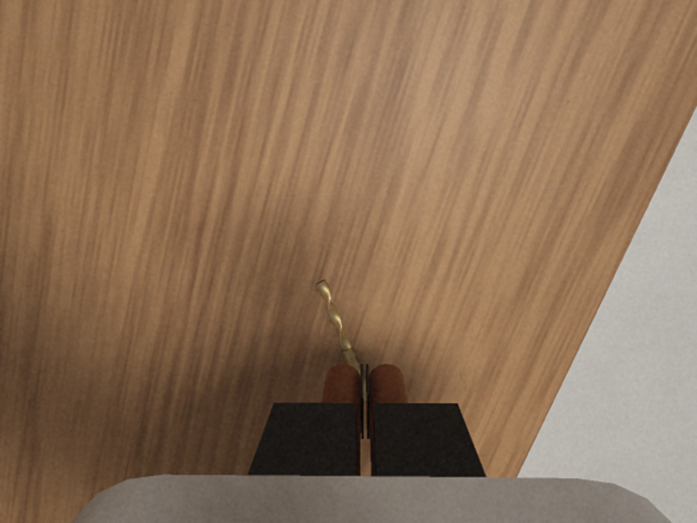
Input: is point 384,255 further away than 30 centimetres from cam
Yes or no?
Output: no
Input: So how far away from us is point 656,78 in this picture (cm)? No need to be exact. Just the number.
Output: 16
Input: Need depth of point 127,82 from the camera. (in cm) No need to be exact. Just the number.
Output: 17
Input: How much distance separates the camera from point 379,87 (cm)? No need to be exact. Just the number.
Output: 17
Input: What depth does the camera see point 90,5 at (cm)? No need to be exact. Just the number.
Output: 16
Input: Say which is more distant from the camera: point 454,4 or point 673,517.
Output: point 673,517
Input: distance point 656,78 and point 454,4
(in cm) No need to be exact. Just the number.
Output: 9
